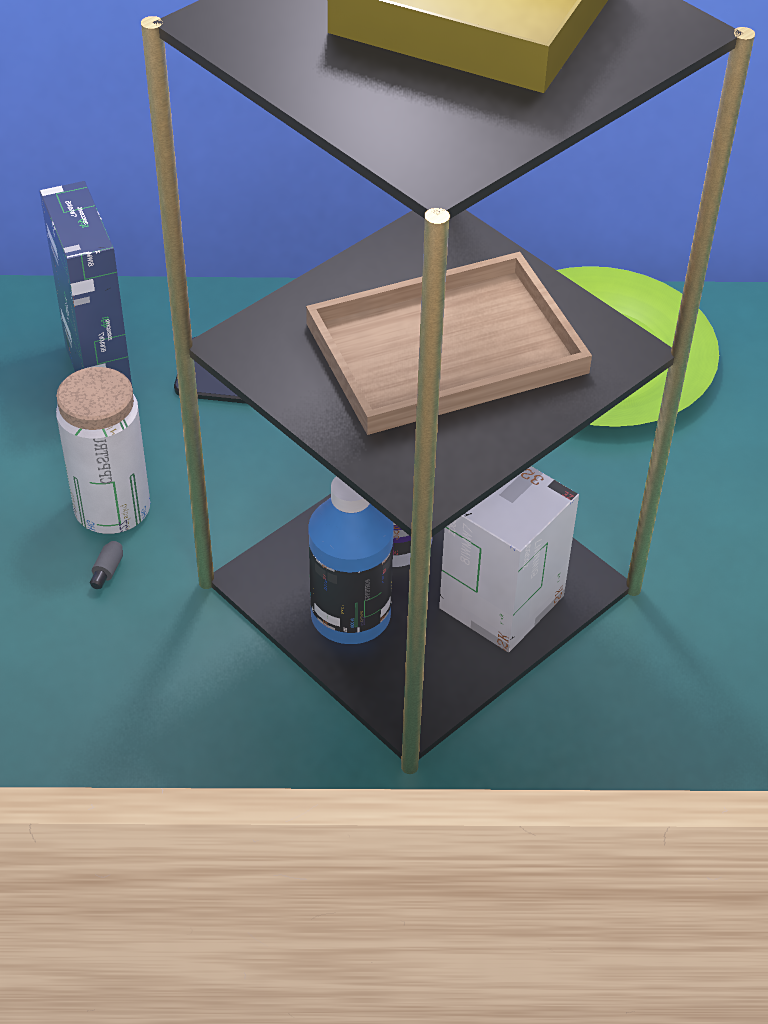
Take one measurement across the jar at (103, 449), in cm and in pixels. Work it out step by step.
True span ≈ 6.3 cm
Edge pixels: (64, 455), (142, 444)
Span in pixels = √((142 - 64)² + (455 - 444)²) = 79 px
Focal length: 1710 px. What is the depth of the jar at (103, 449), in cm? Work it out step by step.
Depth = focal length · true span / span in pixels = 1710 · 6.3 / 79 = 136.4 cm
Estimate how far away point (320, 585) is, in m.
1.33
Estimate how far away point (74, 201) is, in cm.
145.3
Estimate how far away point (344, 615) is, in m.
1.34
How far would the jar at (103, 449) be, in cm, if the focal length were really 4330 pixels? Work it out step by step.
Depth = focal length · true span / span in pixels = 4330 · 6.3 / 79 = 345.3 cm
